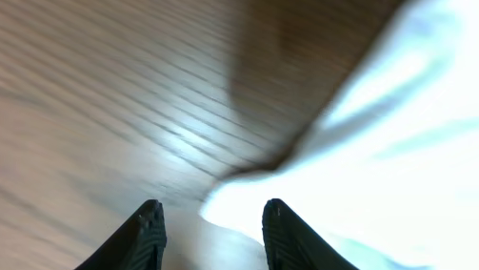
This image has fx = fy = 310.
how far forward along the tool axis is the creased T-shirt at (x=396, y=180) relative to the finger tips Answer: 4.9 cm
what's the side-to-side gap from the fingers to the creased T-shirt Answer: right 9.1 cm
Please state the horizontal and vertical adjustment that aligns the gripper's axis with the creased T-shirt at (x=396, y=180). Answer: right 9.1 cm and down 2.8 cm
